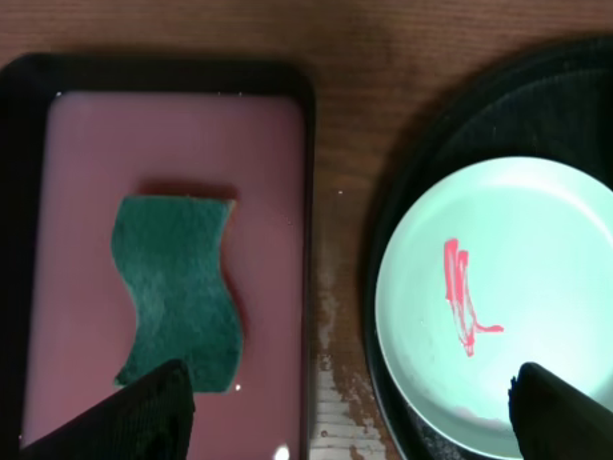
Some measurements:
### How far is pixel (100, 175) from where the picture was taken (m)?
0.295 m

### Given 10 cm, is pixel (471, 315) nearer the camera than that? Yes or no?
no

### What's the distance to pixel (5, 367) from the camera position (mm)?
273 mm

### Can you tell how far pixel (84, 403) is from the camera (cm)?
28.3 cm

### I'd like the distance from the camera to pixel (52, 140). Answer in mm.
299 mm

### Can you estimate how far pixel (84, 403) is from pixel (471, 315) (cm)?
25.0 cm

